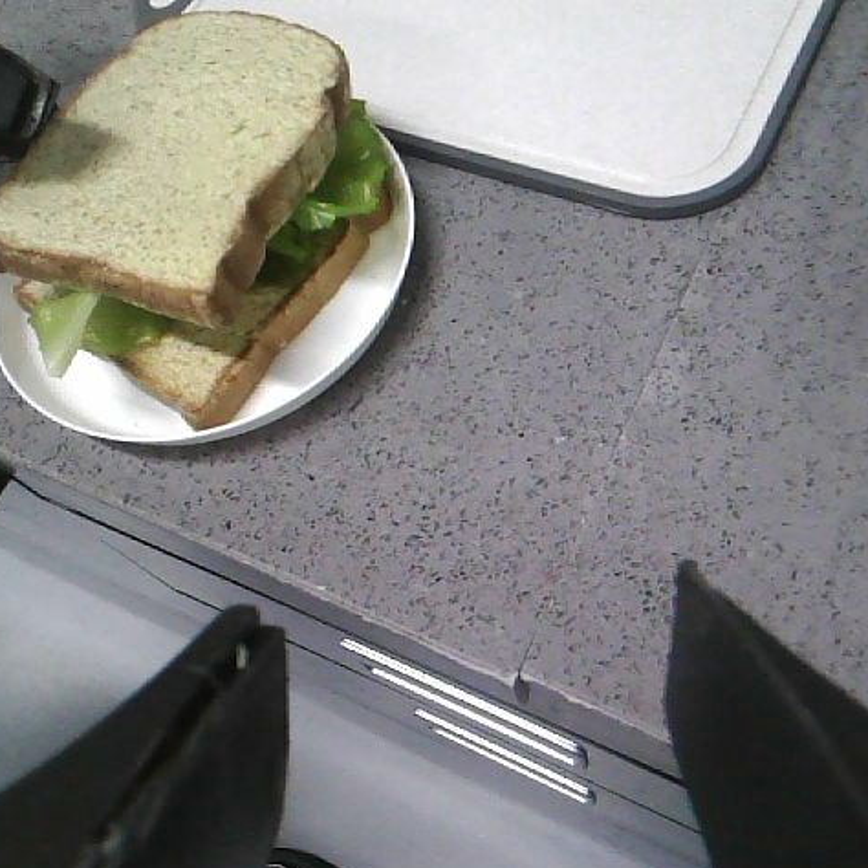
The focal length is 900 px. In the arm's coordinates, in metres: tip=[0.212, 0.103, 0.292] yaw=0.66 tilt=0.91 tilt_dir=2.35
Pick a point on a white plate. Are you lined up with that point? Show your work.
White plate: at (96, 401)
Spot straight below the gripper: (574, 837)
Gap right in the image ≈ -0.179 m
Gap up in the image ≈ 0.164 m
Image right, in the arm's axes = (cos(yaw), sin(yaw)) = (cos(0.66), sin(0.66)) = (0.790, 0.613)
Image up, in the arm's axes = (-sin(yaw), cos(yaw)) = (-0.613, 0.790)
Move = gap right × image right + gap up × image up = -0.179 × (0.790, 0.613) + 0.164 × (-0.613, 0.790) = (-0.242, 0.020) m
Goal = tip + move = (0.212, 0.103) + (-0.242, 0.020) = (-0.030, 0.123) m
Length of the move = √((-0.242)² + 0.020²) = 0.243 m
Lined up (within 0.02 m)? 0.243 ≥ 0.02, so no
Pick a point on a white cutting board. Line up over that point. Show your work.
White cutting board: at (629, 105)
Spot straight below the gripper: (574, 837)
Gap right in the image ≈ 0.049 m
Gap up in the image ≈ 0.290 m
Image right, in the arm's axes = (cos(yaw), sin(yaw)) = (cos(0.66), sin(0.66)) = (0.790, 0.613)
Image up, in the arm's axes = (-sin(yaw), cos(yaw)) = (-0.613, 0.790)
Move = gap right × image right + gap up × image up = 0.049 × (0.790, 0.613) + 0.290 × (-0.613, 0.790) = (-0.139, 0.259) m
Goal = tip + move = (0.212, 0.103) + (-0.139, 0.259) = (0.073, 0.362) m
Length of the move = √((-0.139)² + 0.259²) = 0.294 m
Lined up to begin with (within 0.02 m)? 0.294 ≥ 0.02, so no
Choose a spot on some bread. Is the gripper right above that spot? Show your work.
Bread: at (160, 224)
Spot straight below the gripper: (574, 837)
Gap right in the image ≈ -0.125 m
Gap up in the image ≈ 0.192 m
Image right, in the arm's axes = (cos(yaw), sin(yaw)) = (cos(0.66), sin(0.66)) = (0.790, 0.613)
Image up, in the arm's axes = (-sin(yaw), cos(yaw)) = (-0.613, 0.790)
Move = gap right × image right + gap up × image up = -0.125 × (0.790, 0.613) + 0.192 × (-0.613, 0.790) = (-0.216, 0.075) m
Goal = tip + move = (0.212, 0.103) + (-0.216, 0.075) = (-0.004, 0.178) m
Length of the move = √((-0.216)² + 0.075²) = 0.229 m
Lined up (within 0.02 m)? 0.229 ≥ 0.02, so no
